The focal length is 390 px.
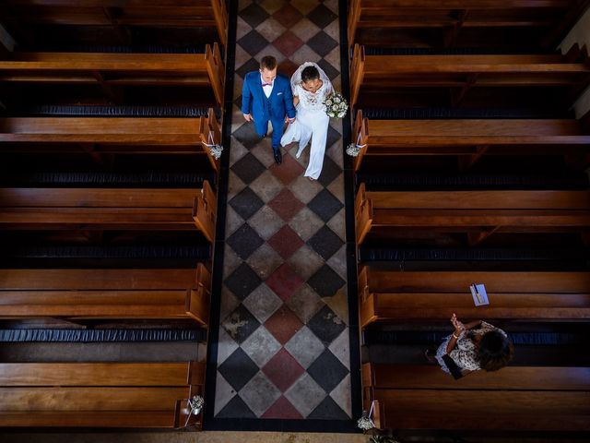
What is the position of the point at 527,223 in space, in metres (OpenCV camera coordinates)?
(1.67, 0.02, 2.81)

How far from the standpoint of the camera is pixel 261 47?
15.2 ft

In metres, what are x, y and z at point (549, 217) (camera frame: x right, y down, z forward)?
(1.80, -0.03, 2.78)

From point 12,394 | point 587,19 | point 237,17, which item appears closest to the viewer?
point 12,394

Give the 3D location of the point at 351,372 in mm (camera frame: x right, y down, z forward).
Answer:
(491, 1306, 3402)

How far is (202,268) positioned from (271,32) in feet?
10.2

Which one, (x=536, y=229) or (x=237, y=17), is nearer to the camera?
(x=536, y=229)

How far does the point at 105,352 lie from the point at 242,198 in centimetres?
184

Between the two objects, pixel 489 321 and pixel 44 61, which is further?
pixel 44 61

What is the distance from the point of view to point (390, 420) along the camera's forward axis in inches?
104

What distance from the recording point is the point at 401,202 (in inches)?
126

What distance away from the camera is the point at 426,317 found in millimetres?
2775

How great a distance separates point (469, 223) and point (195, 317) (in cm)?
213

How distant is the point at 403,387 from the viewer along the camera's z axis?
9.46 feet

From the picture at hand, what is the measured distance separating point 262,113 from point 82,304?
2091 mm

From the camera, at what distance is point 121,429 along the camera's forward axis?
3.20m

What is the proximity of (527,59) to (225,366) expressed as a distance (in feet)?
13.0

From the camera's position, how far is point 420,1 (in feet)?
11.8

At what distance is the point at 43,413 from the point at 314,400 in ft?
6.54

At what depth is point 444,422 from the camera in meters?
2.59

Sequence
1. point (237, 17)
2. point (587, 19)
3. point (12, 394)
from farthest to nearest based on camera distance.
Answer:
point (237, 17), point (587, 19), point (12, 394)

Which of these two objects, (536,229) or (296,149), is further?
(296,149)

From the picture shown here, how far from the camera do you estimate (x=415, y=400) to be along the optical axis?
9.32 ft
